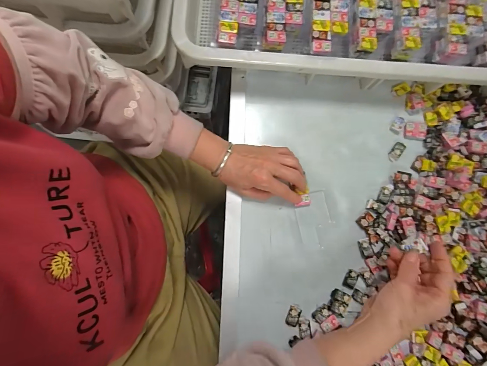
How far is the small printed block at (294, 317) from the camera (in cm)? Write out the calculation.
Endpoints: (296, 306), (290, 326)
Real span ~ 3.1 cm
Apparent span = sqrt((296 - 290)**2 + (326 - 306)**2) = 21 px
Focal length ~ 260 px
Depth = focal length * real span / apparent span = 260 * 3.1 / 21 = 38.4 cm
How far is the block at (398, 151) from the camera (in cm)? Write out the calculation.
Endpoints: (402, 142), (390, 160)
Real span ~ 3.6 cm
Apparent span = sqrt((402 - 390)**2 + (160 - 142)**2) = 22 px
Depth = focal length * real span / apparent span = 260 * 3.6 / 22 = 42.5 cm
